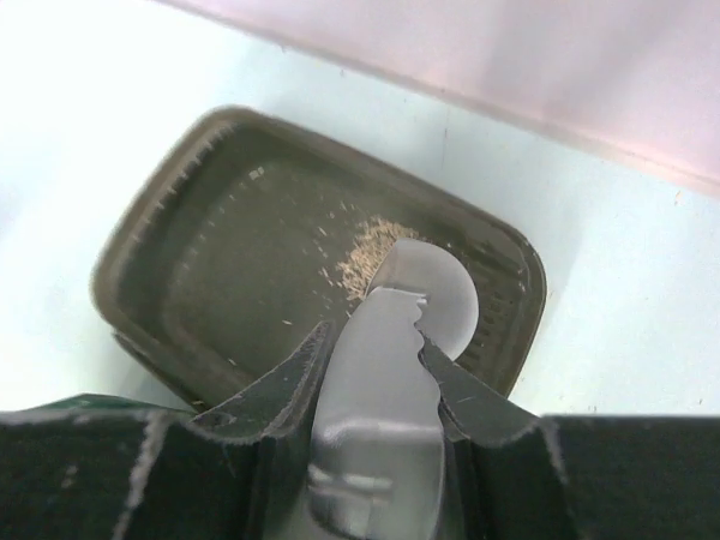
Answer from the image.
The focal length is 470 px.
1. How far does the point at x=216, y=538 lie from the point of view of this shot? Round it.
5cm
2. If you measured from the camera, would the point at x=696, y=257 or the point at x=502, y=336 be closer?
the point at x=502, y=336
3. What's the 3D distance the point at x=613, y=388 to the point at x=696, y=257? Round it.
14cm
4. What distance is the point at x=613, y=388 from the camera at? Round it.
39cm
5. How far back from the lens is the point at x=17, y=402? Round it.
49cm
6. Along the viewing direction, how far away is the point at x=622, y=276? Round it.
42cm
